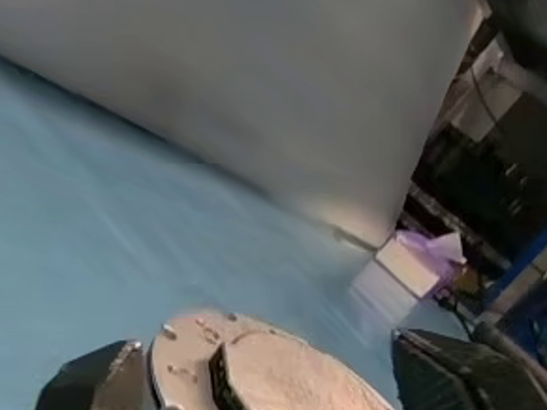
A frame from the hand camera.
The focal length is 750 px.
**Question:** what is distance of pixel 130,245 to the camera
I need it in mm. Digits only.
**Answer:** 491

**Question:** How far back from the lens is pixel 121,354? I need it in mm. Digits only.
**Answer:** 98

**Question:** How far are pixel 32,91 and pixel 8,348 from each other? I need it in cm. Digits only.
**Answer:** 33.9

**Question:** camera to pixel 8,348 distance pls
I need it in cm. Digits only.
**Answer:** 28.7

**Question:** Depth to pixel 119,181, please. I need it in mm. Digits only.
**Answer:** 563

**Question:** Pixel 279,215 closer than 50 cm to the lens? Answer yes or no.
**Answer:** no

